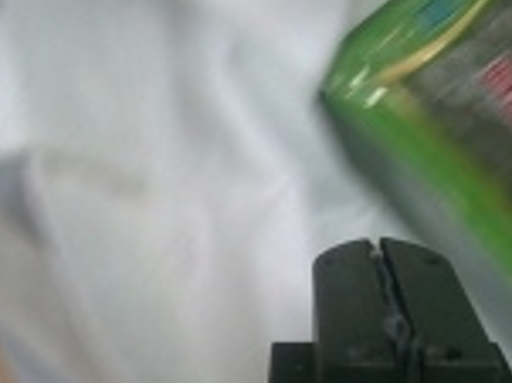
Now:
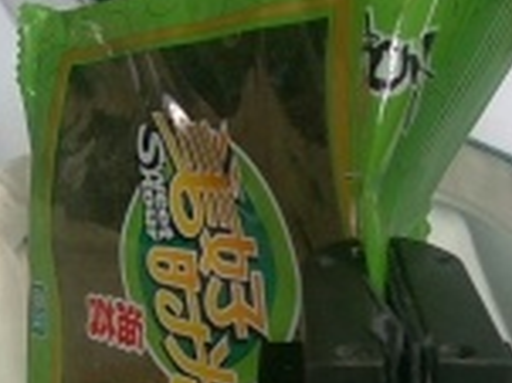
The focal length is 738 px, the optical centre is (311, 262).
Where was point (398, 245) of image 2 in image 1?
on the gripper
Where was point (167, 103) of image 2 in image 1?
out of view
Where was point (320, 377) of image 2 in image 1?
on the gripper
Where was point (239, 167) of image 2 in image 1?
out of view
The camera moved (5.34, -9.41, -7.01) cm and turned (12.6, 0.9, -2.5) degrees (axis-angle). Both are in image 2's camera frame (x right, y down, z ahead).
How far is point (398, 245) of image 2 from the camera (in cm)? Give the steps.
Match in image 1: it moves with the camera, so can't triangulate
Depth: about 10.1 cm
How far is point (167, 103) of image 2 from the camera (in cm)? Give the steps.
Match in image 1: out of view, so can't triangulate
Depth: about 13.4 cm
